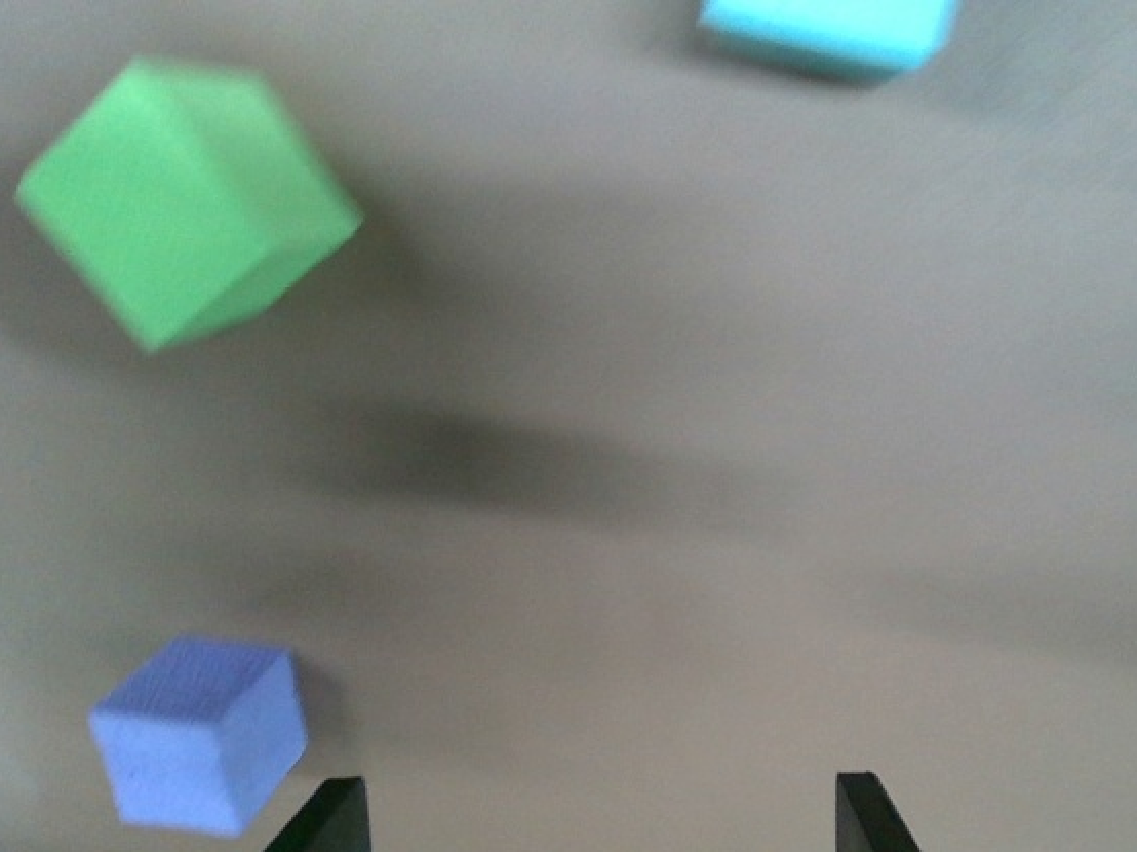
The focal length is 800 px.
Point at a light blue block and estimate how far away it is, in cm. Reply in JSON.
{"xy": [198, 738], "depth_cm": 32.2}
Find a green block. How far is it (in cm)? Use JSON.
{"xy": [185, 194], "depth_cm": 23.8}
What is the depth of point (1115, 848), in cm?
37.6
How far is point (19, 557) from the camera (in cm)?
37.9
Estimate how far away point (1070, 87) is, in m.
0.250
